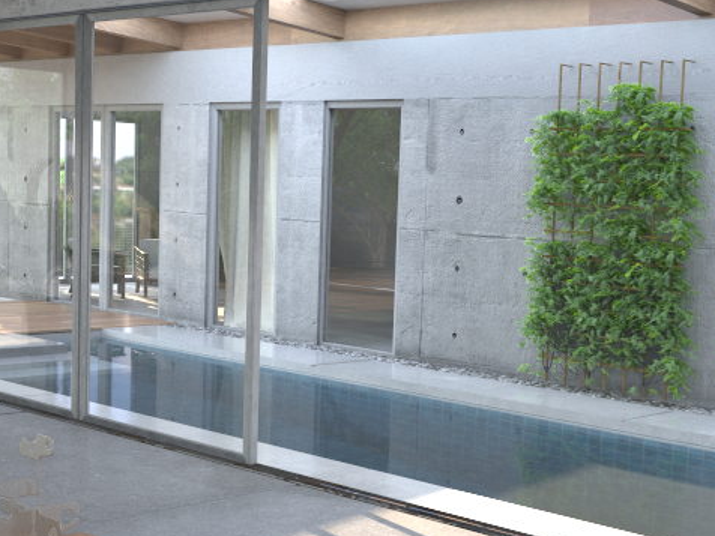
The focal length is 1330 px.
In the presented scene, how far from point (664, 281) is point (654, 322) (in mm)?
370

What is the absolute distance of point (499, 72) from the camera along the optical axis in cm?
1182

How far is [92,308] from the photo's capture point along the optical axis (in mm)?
9075

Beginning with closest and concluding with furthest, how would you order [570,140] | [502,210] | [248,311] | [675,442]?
[248,311] < [675,442] < [570,140] < [502,210]

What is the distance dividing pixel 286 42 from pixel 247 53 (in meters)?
6.27

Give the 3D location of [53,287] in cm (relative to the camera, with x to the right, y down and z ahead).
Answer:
(-210, 14, 942)

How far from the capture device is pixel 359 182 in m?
13.2

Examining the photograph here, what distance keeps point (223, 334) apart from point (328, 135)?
5733 mm

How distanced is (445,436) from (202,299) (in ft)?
7.09

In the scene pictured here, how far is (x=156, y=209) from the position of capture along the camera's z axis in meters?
8.52

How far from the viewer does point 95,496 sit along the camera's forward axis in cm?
707

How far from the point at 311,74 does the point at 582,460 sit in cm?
623

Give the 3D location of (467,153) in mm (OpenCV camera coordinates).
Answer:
(1006, -1036, 12109)

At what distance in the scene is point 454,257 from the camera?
40.2 feet

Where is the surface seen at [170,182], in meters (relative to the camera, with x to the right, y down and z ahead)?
(-1.16, -0.53, 8.41)

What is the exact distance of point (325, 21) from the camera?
1319cm

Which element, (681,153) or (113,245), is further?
(681,153)

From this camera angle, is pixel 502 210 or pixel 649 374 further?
pixel 502 210

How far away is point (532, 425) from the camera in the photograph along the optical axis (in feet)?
32.3

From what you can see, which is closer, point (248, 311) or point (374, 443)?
point (248, 311)

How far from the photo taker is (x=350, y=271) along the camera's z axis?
13352 millimetres

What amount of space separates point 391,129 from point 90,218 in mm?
4498

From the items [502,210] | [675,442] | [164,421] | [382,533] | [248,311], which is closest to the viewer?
[382,533]
